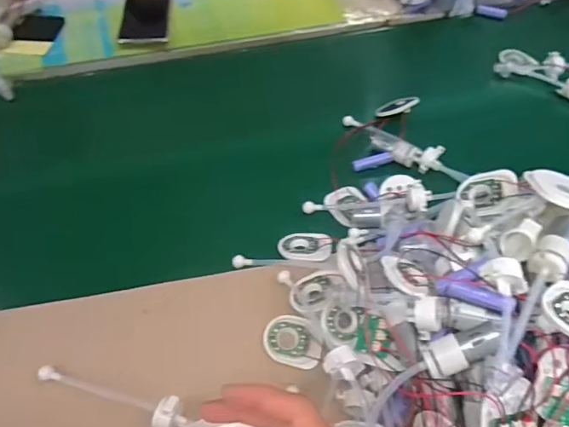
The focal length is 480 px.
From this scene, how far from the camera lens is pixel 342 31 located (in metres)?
0.819

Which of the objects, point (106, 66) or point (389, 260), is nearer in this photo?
point (389, 260)

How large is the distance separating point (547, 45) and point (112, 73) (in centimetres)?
81.9

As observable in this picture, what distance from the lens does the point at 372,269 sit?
0.469 metres

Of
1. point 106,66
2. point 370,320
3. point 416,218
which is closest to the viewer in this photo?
point 370,320

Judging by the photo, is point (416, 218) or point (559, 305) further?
point (416, 218)

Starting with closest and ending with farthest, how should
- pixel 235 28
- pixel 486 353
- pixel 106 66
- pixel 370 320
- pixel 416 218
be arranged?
1. pixel 486 353
2. pixel 370 320
3. pixel 416 218
4. pixel 106 66
5. pixel 235 28

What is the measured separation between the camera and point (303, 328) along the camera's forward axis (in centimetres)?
48.7

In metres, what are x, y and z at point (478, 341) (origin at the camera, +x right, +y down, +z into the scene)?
(0.143, 0.094, 0.357)

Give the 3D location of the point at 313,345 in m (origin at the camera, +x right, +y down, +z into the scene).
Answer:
(0.028, 0.130, 0.477)

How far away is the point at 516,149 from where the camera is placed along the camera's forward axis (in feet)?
2.729

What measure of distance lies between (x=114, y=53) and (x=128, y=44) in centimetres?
2.4

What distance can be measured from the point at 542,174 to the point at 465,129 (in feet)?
1.585

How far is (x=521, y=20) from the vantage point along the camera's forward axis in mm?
949

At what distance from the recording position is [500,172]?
0.489m

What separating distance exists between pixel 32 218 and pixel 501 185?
2.667ft

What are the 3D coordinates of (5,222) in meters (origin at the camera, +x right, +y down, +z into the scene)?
(-0.508, 0.015, 0.877)

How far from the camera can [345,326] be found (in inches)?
18.15

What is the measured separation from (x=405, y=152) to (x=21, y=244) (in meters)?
0.712

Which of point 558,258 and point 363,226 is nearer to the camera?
point 558,258

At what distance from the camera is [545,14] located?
3.035 feet

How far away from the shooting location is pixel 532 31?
3.106ft

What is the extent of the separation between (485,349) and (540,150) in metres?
0.569
